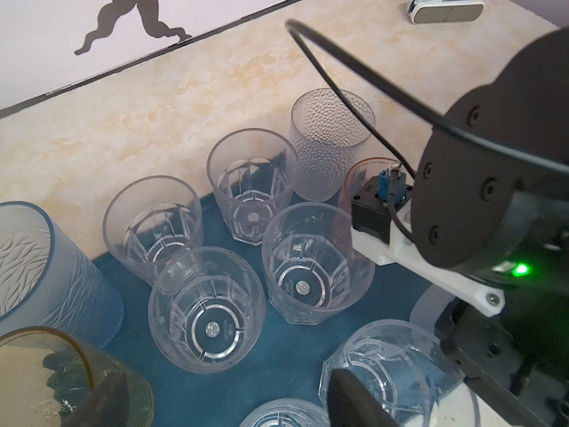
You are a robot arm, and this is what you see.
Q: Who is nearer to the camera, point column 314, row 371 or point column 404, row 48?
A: point column 314, row 371
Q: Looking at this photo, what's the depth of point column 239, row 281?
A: ~261 millimeters
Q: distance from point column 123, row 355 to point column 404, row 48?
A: ~558 millimeters
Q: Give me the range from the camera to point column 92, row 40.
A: ~449 millimeters
